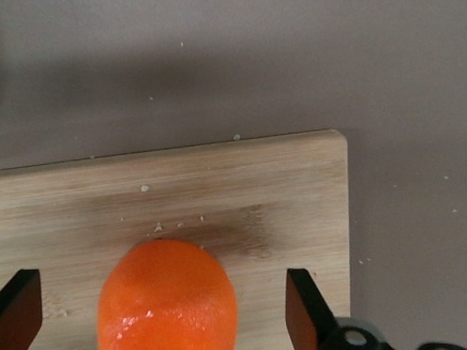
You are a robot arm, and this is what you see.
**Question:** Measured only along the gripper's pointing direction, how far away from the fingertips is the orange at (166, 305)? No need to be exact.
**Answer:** It's 22 millimeters.

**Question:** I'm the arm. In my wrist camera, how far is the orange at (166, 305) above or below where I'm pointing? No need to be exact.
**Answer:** Move 24 millimeters down.

